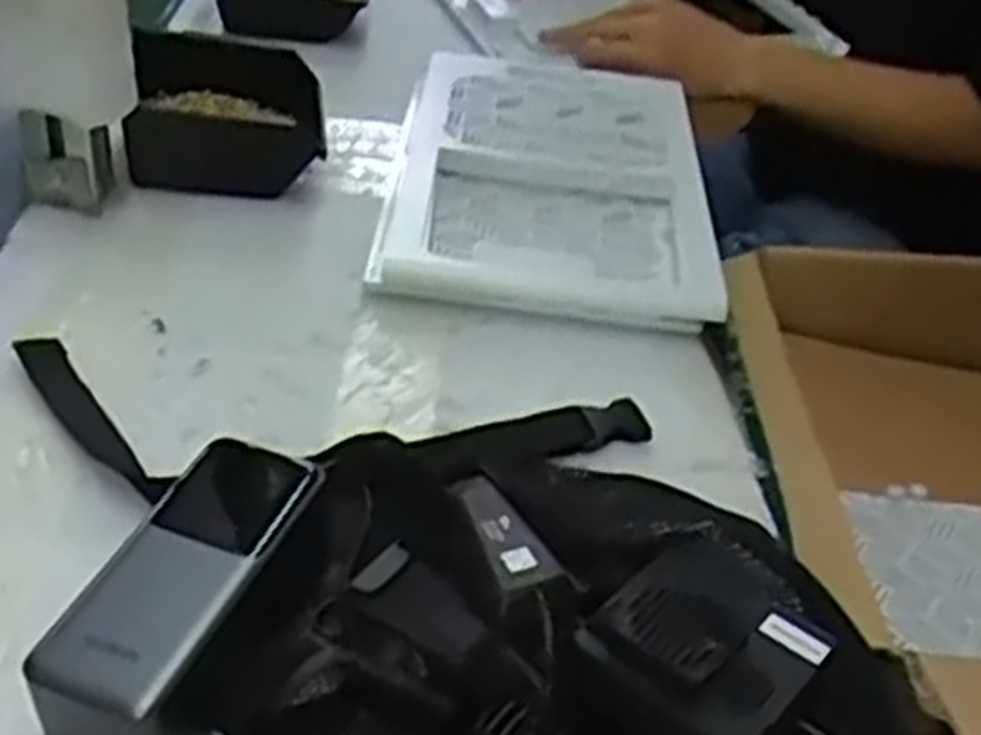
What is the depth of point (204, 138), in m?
0.798
